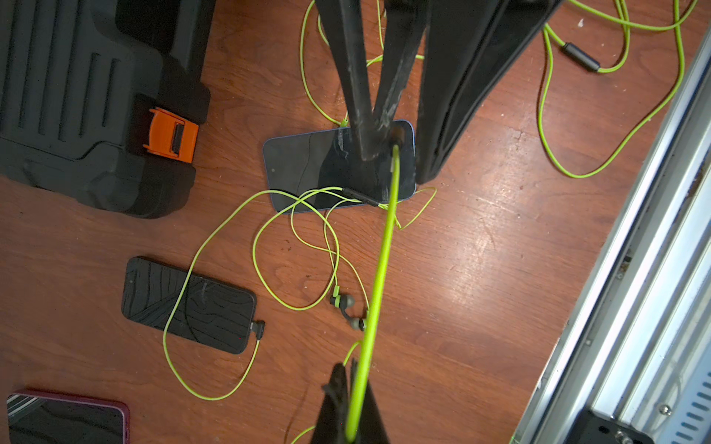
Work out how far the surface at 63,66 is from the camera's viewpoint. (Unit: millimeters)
199 millimeters
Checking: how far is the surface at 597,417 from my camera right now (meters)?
0.249 meters
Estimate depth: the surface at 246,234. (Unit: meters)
0.277 meters
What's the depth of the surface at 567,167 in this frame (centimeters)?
24.1 centimeters
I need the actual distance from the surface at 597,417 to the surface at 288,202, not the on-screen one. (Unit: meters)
0.375 meters
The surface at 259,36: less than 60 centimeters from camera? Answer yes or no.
yes
